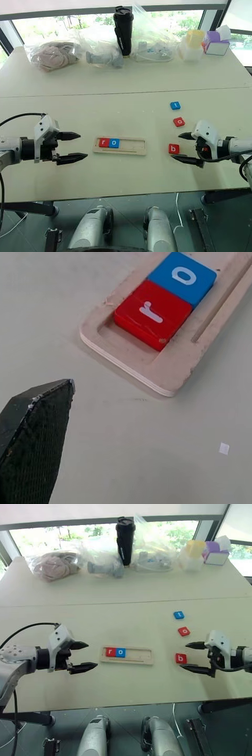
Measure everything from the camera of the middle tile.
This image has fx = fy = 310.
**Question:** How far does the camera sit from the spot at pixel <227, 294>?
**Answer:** 18.1 centimetres.

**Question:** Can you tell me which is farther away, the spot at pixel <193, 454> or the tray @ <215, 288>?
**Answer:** The tray @ <215, 288>.

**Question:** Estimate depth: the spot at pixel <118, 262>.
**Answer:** 19.0 centimetres.

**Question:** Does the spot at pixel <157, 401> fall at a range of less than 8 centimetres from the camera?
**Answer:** No.

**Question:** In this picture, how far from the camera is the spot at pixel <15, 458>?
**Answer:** 6.6 centimetres.

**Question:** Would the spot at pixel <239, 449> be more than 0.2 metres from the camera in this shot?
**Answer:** No.

